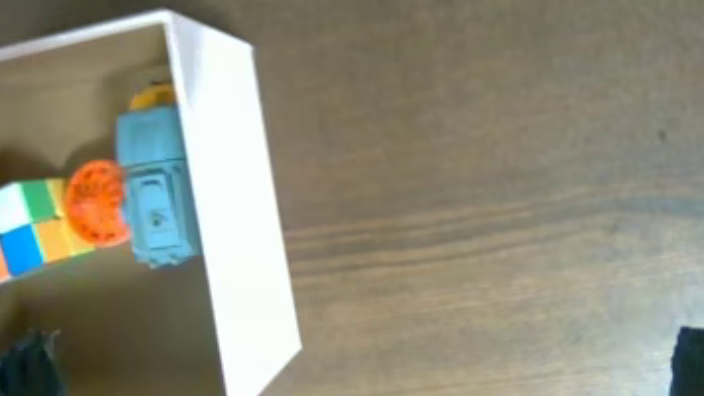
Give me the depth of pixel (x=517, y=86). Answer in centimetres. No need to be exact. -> 36 cm
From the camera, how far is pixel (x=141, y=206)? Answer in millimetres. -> 328 mm
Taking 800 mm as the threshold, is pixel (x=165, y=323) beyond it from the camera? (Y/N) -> N
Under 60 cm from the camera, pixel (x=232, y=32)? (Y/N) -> Y
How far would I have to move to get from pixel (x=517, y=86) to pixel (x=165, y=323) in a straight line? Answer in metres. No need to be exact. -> 0.26 m
